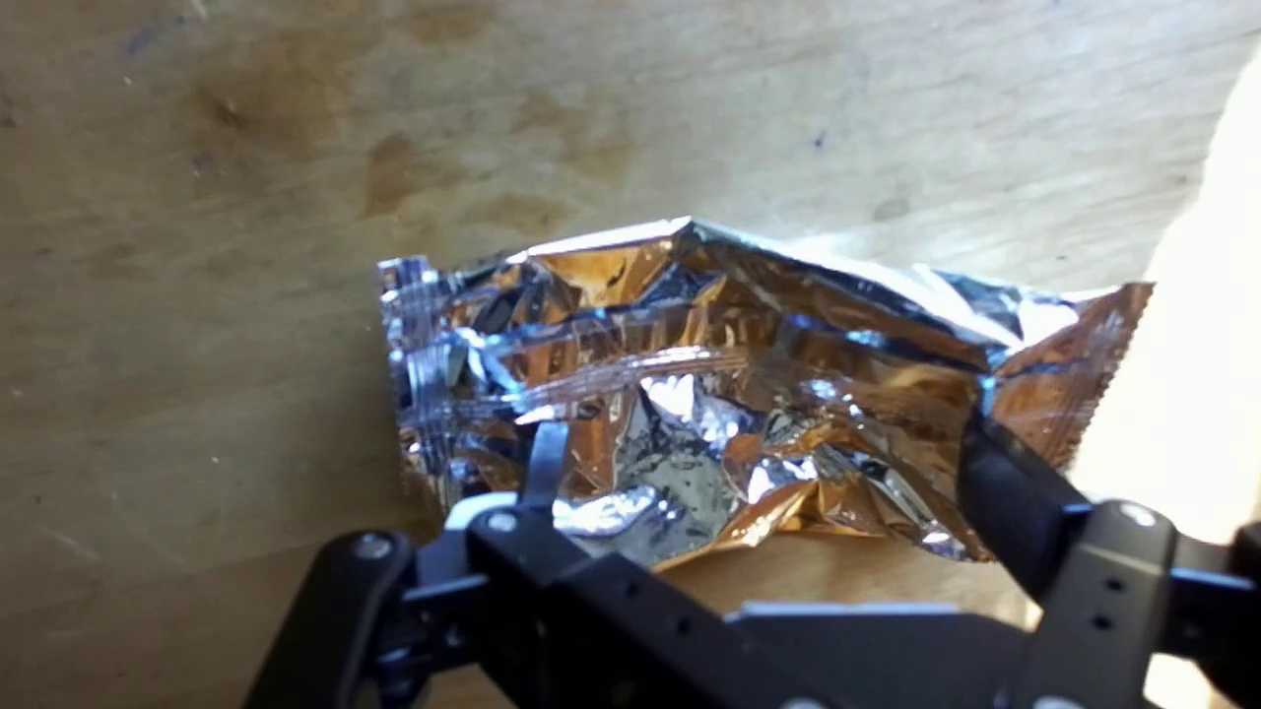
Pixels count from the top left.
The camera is 6 inches above the table.
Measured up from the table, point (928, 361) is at 1 inch.
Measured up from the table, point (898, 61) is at 0 inches.
